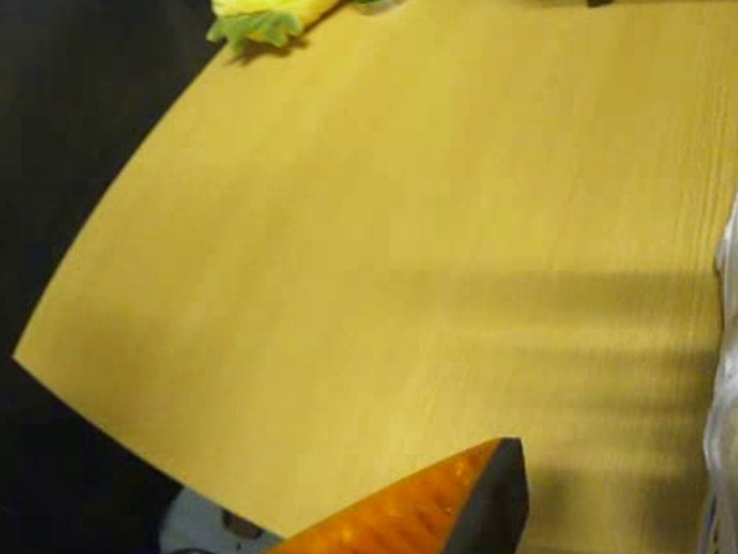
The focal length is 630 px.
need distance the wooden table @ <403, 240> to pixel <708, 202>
18.2 centimeters

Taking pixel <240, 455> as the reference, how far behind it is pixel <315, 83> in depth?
18.8 centimeters

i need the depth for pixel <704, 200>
28.4 centimeters

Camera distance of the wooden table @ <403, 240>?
38.4 centimeters

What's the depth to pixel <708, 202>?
28.1 centimeters

